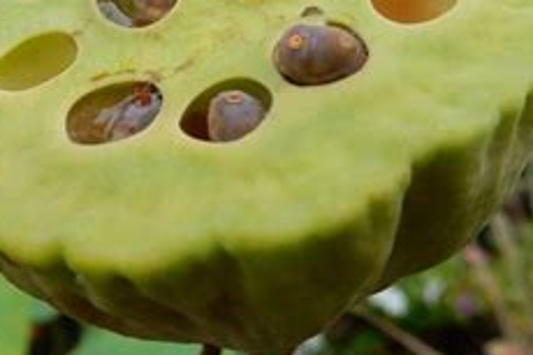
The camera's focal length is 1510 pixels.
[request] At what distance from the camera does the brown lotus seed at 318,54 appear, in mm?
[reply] roughly 205 mm
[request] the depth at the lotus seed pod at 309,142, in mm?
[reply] roughly 200 mm
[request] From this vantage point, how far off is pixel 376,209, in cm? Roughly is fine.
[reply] roughly 20 cm
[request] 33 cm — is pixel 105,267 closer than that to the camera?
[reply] yes
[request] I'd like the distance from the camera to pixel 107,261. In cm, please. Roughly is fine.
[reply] roughly 20 cm
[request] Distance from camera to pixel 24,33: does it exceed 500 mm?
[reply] no
